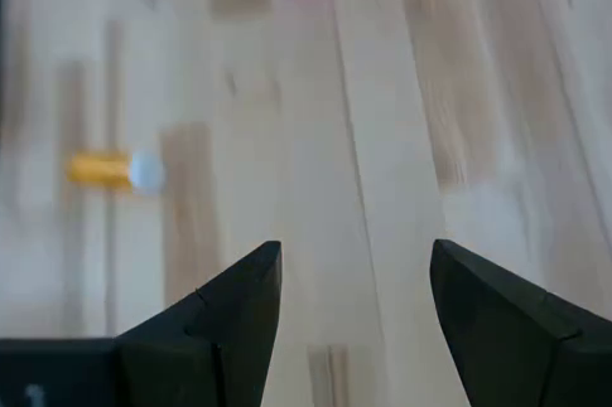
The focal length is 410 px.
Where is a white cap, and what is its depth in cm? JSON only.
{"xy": [147, 171], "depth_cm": 26.0}
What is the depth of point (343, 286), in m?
0.235
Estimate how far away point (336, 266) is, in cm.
23.8
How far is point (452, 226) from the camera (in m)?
0.227
